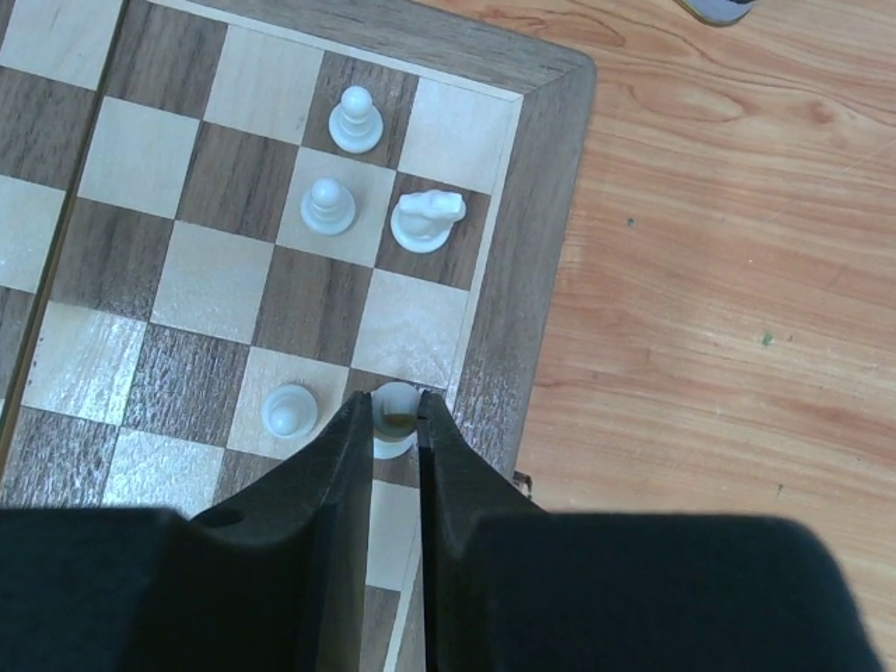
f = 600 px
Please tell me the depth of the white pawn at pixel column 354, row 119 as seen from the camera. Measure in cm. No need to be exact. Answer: about 18cm
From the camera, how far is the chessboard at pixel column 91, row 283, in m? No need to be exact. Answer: about 0.17m
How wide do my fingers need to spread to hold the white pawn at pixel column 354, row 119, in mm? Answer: about 16mm
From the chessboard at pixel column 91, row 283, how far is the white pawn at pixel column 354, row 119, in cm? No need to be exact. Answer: about 9cm
